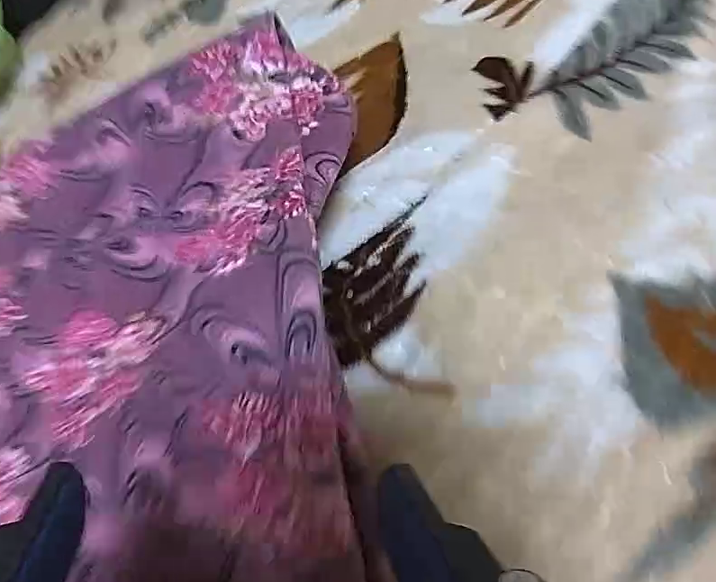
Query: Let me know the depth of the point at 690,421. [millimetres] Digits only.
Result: 154
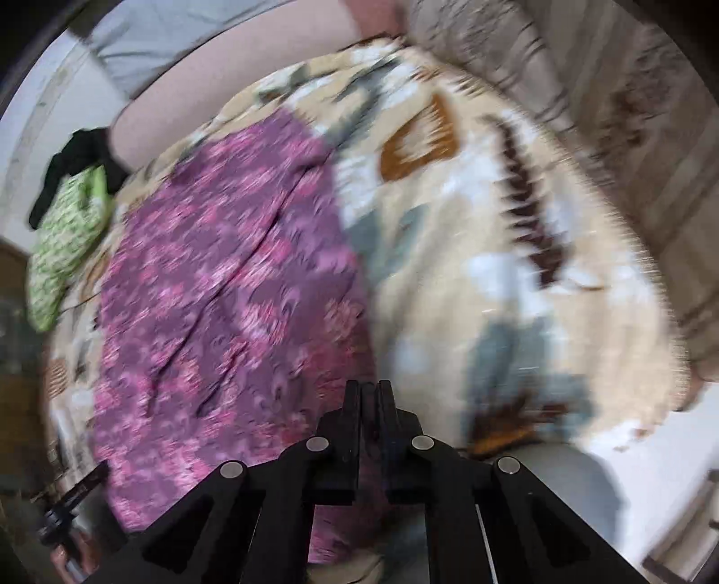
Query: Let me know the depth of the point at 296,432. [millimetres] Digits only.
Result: 189
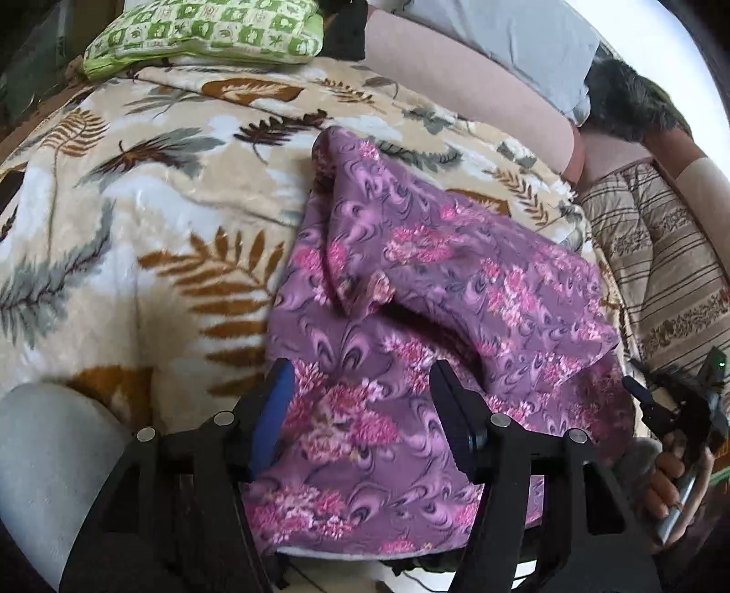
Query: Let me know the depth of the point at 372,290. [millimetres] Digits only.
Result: 166
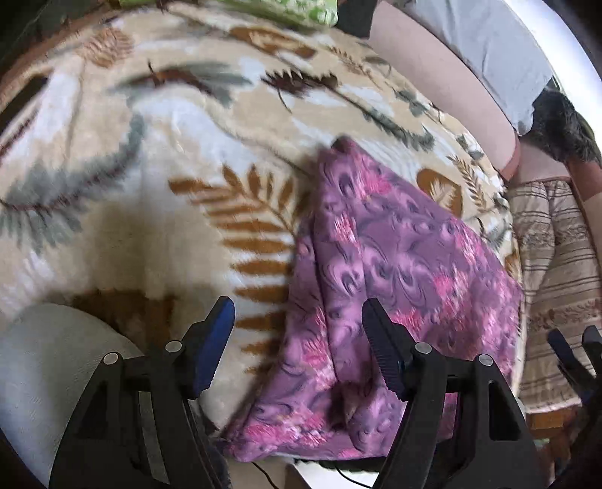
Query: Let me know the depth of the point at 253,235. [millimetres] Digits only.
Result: 156
